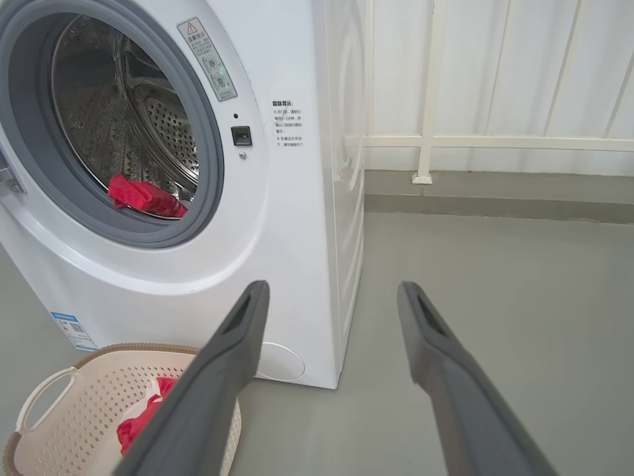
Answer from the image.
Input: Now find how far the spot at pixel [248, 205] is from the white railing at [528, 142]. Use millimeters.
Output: 1133 mm
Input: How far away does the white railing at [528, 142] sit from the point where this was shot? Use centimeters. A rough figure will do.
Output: 115 cm
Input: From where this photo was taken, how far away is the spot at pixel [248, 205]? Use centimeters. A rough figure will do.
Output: 44 cm
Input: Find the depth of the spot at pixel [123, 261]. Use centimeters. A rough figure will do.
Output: 55 cm
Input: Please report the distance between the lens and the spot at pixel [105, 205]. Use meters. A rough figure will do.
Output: 0.56 m
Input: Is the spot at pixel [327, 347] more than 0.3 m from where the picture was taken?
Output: yes
